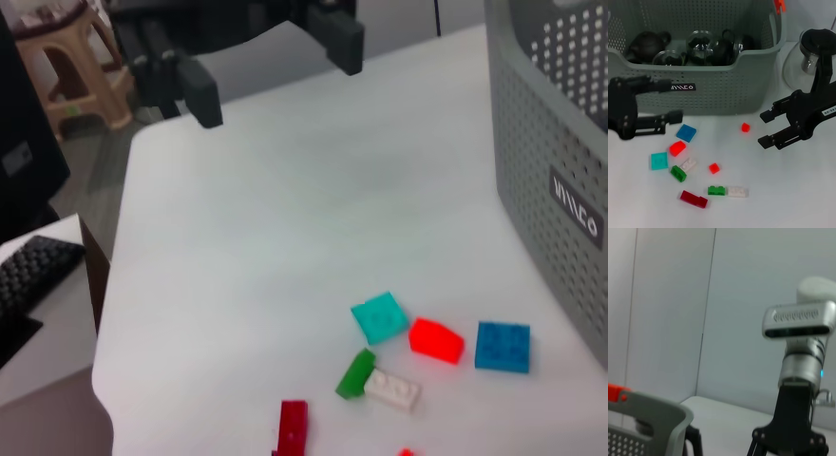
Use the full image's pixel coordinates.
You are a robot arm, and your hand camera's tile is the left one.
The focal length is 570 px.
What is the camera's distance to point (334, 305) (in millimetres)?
432

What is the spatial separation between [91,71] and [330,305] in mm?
2049

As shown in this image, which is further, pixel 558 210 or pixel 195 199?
pixel 195 199

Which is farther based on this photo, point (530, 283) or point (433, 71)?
point (433, 71)

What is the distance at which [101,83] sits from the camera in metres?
2.222

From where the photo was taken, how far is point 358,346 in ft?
1.308

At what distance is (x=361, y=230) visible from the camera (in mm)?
487

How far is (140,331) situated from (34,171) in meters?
0.460

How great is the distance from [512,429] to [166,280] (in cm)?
30.3

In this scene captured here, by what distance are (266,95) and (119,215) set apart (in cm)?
24.1

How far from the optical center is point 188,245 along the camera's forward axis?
53.0 cm

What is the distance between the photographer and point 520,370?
353 millimetres

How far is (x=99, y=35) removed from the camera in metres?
2.384

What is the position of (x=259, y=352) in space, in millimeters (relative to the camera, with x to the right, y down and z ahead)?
(-36, 88, 417)

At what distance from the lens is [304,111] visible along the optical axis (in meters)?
0.661

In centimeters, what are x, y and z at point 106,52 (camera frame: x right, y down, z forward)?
(-87.0, -76.8, 249.4)

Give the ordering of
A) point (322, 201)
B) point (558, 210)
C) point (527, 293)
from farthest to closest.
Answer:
point (322, 201) > point (527, 293) > point (558, 210)
